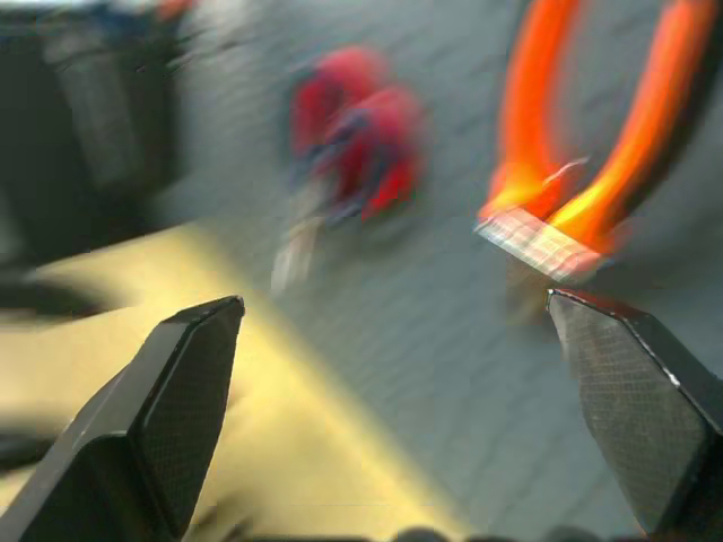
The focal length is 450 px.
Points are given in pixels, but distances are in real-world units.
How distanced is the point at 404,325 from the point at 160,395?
0.221 m

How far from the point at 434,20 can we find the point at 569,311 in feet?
0.531

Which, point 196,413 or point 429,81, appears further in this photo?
point 429,81

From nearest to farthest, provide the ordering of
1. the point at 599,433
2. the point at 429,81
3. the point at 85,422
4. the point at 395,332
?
the point at 85,422
the point at 599,433
the point at 429,81
the point at 395,332

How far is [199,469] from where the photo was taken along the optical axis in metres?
0.080

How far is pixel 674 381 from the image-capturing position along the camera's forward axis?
6.5 centimetres

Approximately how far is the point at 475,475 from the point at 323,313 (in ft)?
0.505

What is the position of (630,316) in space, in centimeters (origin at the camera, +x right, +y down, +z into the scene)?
(5.0, 0.8, 8.1)

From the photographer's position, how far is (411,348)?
0.281m

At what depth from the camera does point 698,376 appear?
0.067 m

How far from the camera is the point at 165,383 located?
67mm

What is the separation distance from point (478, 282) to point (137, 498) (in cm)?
18.4

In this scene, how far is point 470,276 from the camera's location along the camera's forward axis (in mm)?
225

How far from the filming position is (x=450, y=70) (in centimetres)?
20.2

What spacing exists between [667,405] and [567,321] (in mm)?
33

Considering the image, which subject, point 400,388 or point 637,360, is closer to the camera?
point 637,360

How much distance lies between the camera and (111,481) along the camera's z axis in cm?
6.1

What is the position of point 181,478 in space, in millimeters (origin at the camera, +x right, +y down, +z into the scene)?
(-29, 34, 72)

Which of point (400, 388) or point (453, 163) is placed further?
point (400, 388)

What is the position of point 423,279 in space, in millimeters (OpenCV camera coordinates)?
(38, 5, 252)

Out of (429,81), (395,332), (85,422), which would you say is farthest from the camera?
(395,332)

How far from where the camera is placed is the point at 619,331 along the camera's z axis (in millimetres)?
78

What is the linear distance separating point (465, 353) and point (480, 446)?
6.1 centimetres
